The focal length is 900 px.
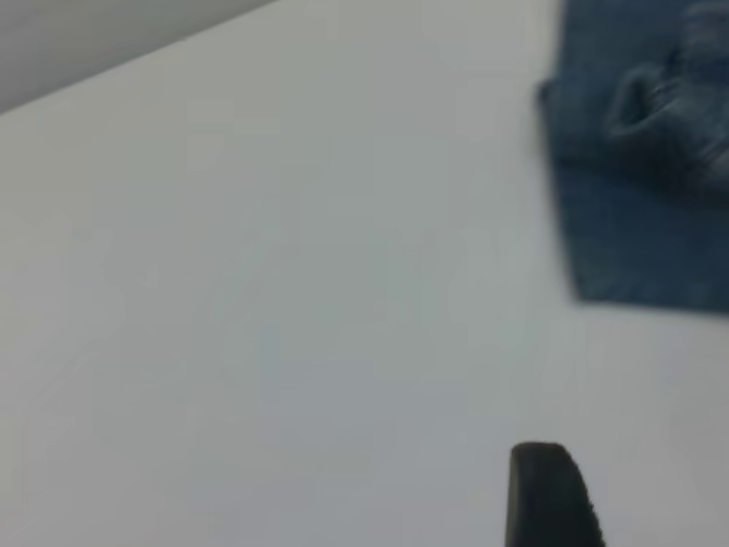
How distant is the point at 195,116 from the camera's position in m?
0.698

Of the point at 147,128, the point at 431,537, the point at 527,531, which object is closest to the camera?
the point at 527,531

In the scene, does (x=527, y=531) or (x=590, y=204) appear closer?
(x=527, y=531)

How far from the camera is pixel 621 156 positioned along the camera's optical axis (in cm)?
60.9

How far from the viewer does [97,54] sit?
30.80 inches

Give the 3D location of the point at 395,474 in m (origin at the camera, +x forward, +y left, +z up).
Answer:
(0.531, -0.018, -0.120)

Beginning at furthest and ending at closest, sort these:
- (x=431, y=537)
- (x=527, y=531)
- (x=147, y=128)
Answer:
(x=147, y=128) → (x=431, y=537) → (x=527, y=531)

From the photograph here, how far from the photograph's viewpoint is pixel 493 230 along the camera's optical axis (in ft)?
2.017

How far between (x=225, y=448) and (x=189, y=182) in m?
0.212

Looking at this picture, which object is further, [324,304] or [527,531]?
[324,304]

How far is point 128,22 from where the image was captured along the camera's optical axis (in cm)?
77.1

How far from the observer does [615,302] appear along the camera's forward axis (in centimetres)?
57.6

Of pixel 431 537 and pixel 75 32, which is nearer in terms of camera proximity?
pixel 431 537

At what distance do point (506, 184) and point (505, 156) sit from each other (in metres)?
0.025

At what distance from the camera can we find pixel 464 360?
56.6 cm

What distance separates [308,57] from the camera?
28.26 inches

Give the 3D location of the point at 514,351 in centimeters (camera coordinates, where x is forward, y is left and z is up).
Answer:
(56.6, -9.5, -4.9)

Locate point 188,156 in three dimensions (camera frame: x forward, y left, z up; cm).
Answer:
(67.8, 13.1, 8.7)

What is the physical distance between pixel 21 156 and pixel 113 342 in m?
0.189

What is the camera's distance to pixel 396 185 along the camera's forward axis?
643 mm

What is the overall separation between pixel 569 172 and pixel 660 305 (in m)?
0.115

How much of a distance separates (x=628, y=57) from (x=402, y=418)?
12.66 inches

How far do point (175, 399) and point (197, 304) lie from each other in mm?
70
